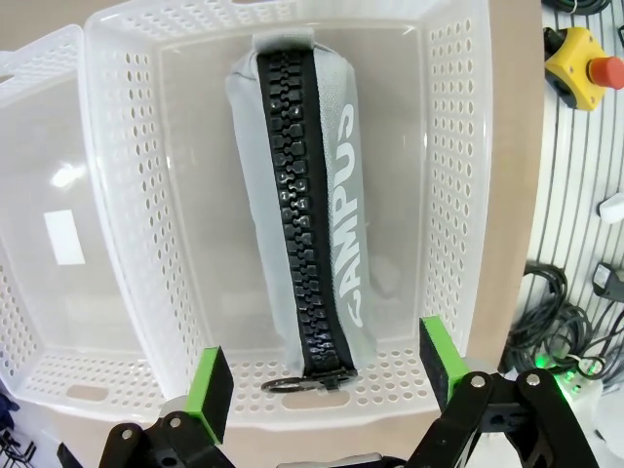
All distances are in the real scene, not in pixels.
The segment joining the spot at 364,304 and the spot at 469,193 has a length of 90 mm.
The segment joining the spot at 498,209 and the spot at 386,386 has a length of 168 mm.
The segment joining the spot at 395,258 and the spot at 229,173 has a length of 141 mm.
